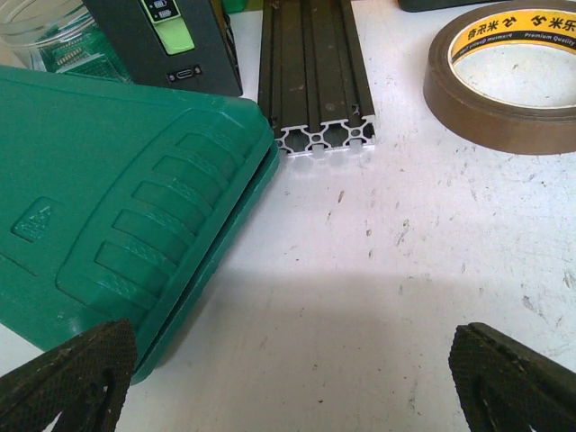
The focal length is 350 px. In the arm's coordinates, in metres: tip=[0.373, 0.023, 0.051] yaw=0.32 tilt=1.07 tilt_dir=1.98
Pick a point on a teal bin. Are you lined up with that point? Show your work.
Teal bin: pixel (130, 184)
Spot straight below the gripper: (317, 376)
Error right in the picture ≈ -0.062 m
Error up in the picture ≈ 0.061 m
Picture right, in the arm's axes = (cos(yaw), sin(yaw)) = (cos(0.32), sin(0.32)) = (0.949, 0.315)
Picture up, in the arm's axes = (-sin(yaw), cos(yaw)) = (-0.315, 0.949)
Move = error right × picture right + error up × picture up = -0.062 × (0.949, 0.315) + 0.061 × (-0.315, 0.949) = (-0.078, 0.038) m
Goal = tip + move = (0.373, 0.023) + (-0.078, 0.038) = (0.295, 0.061) m
Distance to move = √((-0.078)² + 0.038²) = 0.087 m
Lined up (within 0.02 m)? 0.087 ≥ 0.02, so no
